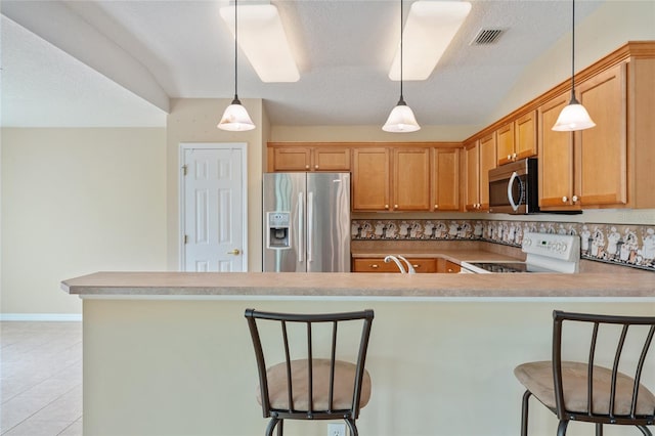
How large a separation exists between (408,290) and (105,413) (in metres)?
1.54

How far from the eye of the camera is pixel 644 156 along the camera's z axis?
5.99ft

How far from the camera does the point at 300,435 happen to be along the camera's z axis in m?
1.69

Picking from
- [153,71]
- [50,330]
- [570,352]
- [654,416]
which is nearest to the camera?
[654,416]

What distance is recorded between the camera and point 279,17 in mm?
2430

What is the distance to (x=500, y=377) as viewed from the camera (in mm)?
1653

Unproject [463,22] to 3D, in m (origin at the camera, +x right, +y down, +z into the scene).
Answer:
(0.94, -1.36, 2.43)

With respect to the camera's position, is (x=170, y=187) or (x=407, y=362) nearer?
(x=407, y=362)

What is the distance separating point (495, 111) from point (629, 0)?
1.77 m

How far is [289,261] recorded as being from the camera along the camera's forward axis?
3.58 metres

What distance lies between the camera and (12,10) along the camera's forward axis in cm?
192

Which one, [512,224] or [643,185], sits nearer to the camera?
[643,185]

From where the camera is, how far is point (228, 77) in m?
3.32

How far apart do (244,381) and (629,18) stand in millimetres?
3050

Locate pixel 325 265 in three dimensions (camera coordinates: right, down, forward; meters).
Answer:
(-0.02, 0.49, 3.60)

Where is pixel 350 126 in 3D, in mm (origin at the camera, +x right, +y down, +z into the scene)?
(287, -1142, 4375)

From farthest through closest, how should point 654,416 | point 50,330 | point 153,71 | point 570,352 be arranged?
point 50,330 → point 153,71 → point 570,352 → point 654,416

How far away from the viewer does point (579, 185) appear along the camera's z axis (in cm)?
217

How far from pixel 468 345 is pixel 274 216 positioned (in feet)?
7.75

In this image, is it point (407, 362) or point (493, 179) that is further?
point (493, 179)

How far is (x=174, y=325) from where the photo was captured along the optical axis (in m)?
1.67

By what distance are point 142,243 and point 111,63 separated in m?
2.13

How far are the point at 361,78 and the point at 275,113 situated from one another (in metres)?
1.13
